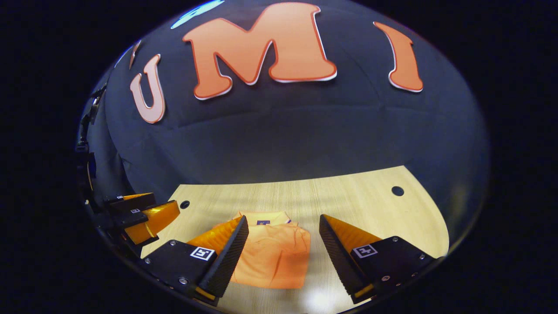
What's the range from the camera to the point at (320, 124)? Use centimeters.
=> 34.8 centimeters
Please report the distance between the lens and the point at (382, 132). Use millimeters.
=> 336 millimeters
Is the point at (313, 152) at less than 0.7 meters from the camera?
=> yes
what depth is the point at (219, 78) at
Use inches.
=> 10.4 inches
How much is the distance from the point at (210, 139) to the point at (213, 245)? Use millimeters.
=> 401 millimeters
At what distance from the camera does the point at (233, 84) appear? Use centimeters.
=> 27.9 centimeters
